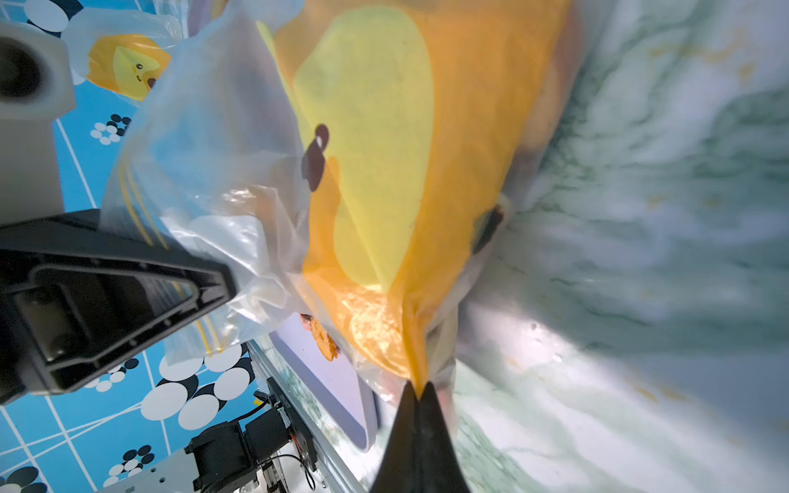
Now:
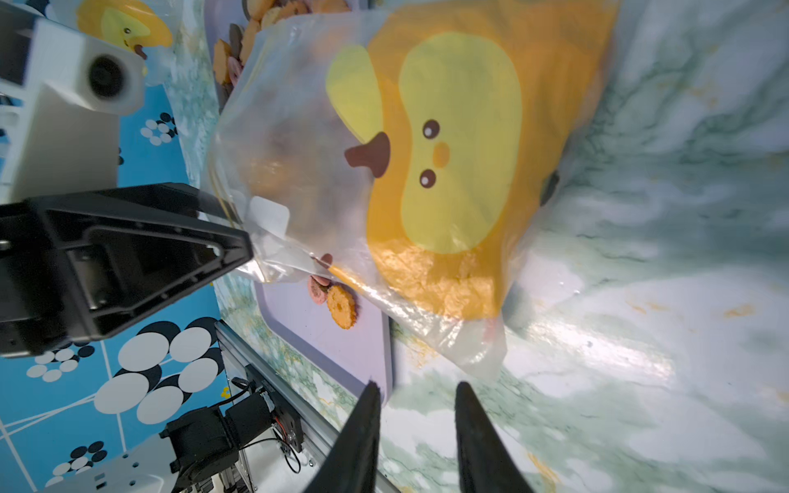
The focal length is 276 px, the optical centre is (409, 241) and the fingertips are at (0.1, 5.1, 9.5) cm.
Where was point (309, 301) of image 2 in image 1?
[301, 326]
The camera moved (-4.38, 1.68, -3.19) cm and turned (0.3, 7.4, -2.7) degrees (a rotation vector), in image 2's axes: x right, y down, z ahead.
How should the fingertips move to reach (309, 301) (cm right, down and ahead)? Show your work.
In image 1: (301, 326)
Lens distortion: small
Without the rotation = (301, 326) rotated by (-0.3, -7.4, 2.7) degrees = (253, 327)
Parallax in x = 253 - 309 = -56 px
Pixels from centre = 253 - 409 = -156 px
Depth = (focal length * move right - pixels from centre * move ahead) / parallax = (276 * (-4.38) - (-156) * (-3.19)) / (-56) = (-1208.88 - 497.64) / (-56) = -1706.52 / (-56) = 30.5 cm
Right of the camera ≈ -11.1 cm
Down from the camera ≈ 6.2 cm
From the fingertips = (right, down, depth) - fingertips = (-11.1, 6.2, 30.5) - (0.1, 5.1, 9.5) = (-11.2, 1.1, 21.0) cm
Between the fingers? no
